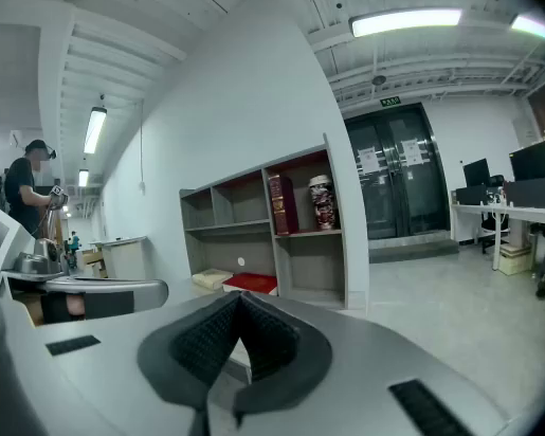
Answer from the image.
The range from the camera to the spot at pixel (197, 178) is 38.1 inches.
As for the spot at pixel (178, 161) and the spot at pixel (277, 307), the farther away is the spot at pixel (178, 161).
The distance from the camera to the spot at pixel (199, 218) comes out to 38.1 inches.
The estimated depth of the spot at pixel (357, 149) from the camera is 117.9 inches.
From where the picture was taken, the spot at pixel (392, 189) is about 108.7 inches away.
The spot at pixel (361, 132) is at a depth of 114.1 inches.
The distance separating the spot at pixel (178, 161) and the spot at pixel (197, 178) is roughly 11.9 inches.
